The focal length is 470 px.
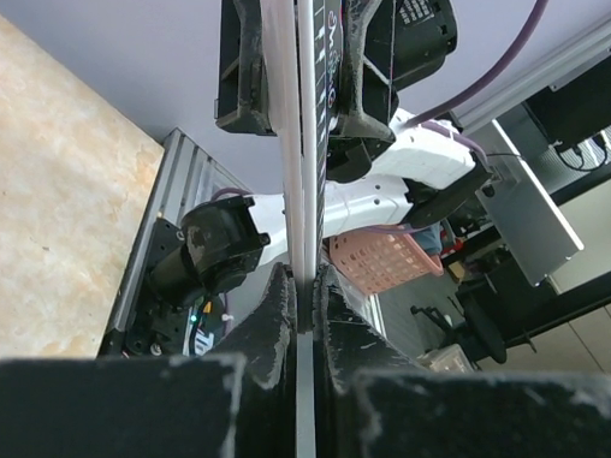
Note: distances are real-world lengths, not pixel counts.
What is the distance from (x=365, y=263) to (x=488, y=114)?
0.366m

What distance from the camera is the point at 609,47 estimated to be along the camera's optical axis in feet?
2.431

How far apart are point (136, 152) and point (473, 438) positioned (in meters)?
0.681

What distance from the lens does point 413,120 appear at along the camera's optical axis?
0.428 metres

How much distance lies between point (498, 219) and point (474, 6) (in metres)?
0.423

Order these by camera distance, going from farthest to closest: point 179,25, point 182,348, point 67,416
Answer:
point 179,25 → point 182,348 → point 67,416

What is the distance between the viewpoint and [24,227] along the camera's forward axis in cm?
45.2

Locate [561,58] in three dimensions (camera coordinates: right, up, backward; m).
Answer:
(0.392, 0.262, -0.706)

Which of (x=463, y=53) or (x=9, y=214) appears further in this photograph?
(x=463, y=53)

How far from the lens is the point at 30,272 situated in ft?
1.422

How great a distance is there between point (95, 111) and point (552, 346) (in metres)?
3.632

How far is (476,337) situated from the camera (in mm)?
3488

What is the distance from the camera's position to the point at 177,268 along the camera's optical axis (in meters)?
0.516

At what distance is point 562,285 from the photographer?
11.419 ft

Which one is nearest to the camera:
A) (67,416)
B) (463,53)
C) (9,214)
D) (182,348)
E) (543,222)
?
(67,416)

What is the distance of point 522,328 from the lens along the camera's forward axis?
11.551ft

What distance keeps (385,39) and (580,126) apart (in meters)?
0.900

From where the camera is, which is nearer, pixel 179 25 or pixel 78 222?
pixel 78 222

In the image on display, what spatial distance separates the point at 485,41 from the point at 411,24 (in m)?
0.490

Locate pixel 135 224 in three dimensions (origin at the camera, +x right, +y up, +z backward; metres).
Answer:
(-0.211, 0.006, -0.580)

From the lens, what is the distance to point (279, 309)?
104 millimetres

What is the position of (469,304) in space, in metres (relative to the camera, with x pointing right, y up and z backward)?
(1.282, -0.590, -3.680)
